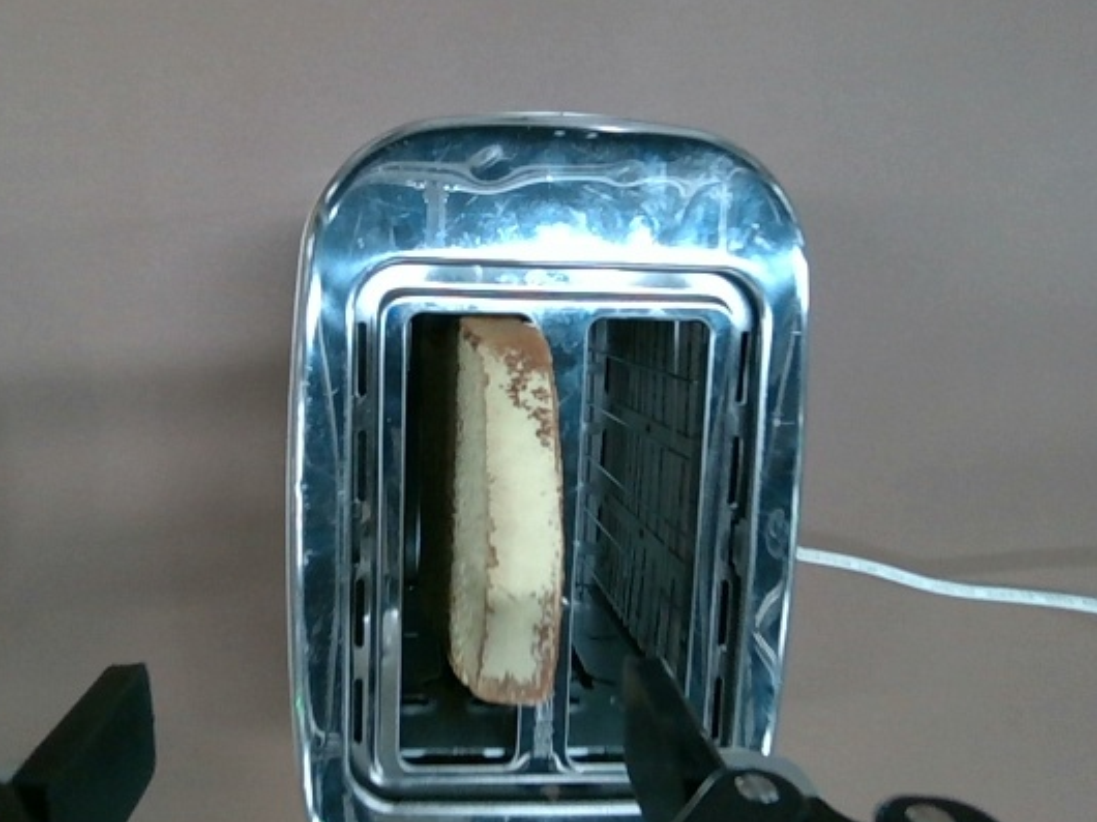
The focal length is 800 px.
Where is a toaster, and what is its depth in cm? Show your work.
Position in the image: (640, 241)
Edge pixels: (288, 494), (797, 494)
Apparent span = 797 − 288 = 509 px
Actual span ≈ 15.2 cm
Depth = focal length × actual span ÷ apparent span = 800 × 15.2 ÷ 509 = 23.9 cm
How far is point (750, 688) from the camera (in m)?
0.248
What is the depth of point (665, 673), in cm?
14.0
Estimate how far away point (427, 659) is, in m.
0.268
